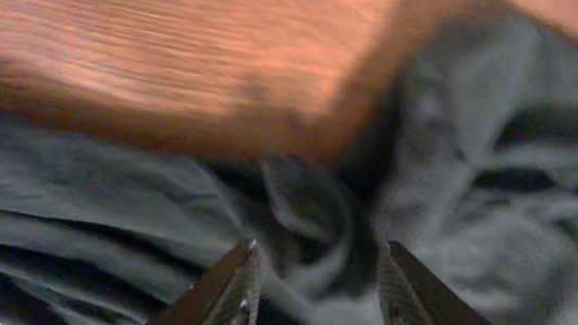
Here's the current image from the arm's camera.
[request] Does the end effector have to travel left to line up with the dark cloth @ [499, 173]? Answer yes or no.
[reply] No.
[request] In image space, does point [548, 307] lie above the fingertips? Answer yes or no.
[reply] No.
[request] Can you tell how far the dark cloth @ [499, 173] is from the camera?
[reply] Its depth is about 7.6 in.
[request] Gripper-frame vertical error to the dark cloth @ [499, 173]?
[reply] Go 1.2 in down.
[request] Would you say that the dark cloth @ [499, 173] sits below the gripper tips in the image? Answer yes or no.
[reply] No.
